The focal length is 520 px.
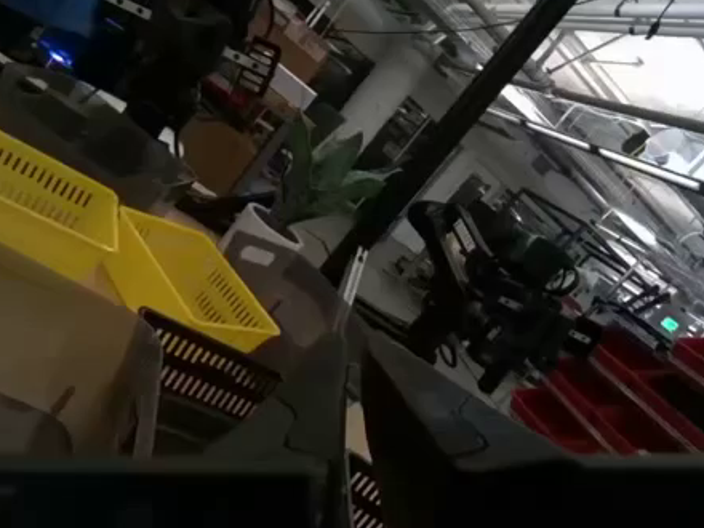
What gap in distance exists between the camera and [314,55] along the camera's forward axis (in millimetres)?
2553

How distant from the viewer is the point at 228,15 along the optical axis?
519 millimetres

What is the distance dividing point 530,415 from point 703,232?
2073 mm

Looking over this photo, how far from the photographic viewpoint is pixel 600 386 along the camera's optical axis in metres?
3.489

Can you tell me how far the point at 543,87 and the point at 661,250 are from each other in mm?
1600

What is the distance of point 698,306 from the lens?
417.2 centimetres

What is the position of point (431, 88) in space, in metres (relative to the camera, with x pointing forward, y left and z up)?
(4.244, -0.627, 1.414)

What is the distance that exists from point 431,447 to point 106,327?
0.284 m

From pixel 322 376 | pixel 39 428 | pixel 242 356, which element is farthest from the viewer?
pixel 242 356

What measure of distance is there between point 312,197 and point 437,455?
64.2cm

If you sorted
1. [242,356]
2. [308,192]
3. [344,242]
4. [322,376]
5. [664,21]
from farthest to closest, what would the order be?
[664,21]
[344,242]
[308,192]
[242,356]
[322,376]

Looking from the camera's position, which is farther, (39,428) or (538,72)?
(538,72)

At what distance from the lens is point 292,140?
68.9 centimetres

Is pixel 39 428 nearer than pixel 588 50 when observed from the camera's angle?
Yes

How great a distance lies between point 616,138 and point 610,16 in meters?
1.185

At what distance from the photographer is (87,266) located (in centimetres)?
37.4

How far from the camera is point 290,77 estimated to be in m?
2.389

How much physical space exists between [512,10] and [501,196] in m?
1.364

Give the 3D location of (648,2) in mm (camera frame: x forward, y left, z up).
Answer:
(3222, -1762, 1562)

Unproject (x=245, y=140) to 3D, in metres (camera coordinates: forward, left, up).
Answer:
(2.461, 0.517, 0.596)

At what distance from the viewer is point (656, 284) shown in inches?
167.37

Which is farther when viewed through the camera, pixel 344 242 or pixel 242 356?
pixel 344 242

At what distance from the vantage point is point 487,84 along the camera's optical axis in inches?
30.90
